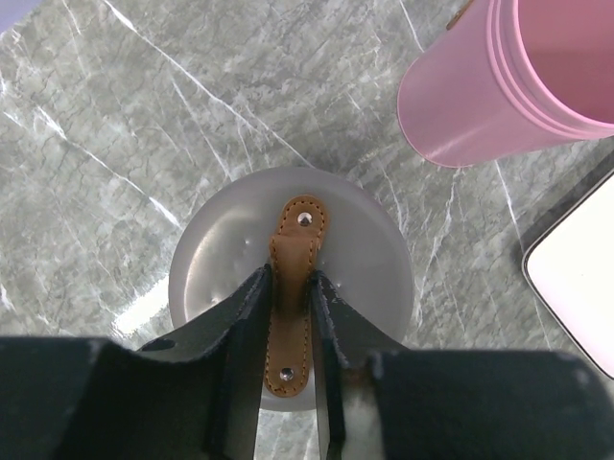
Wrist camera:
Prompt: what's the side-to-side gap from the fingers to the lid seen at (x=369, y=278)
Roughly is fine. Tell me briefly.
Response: Roughly 3cm to the right.

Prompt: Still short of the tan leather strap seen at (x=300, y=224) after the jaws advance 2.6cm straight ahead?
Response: no

